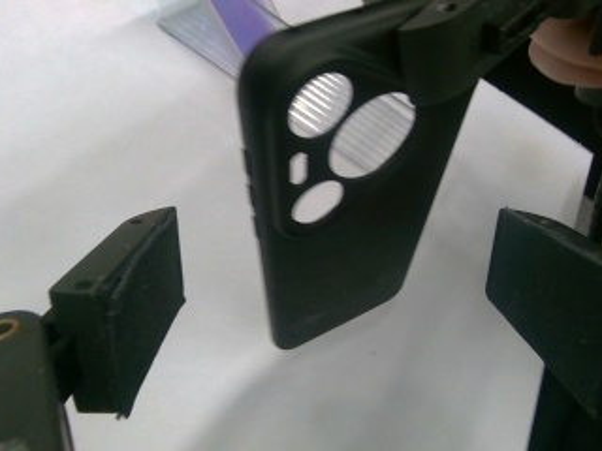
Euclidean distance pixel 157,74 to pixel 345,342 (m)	0.249
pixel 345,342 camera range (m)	0.259
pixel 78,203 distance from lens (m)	0.249
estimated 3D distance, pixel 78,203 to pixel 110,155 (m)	0.043
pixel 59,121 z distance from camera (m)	0.274
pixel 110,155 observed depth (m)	0.273
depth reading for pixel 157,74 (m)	0.321
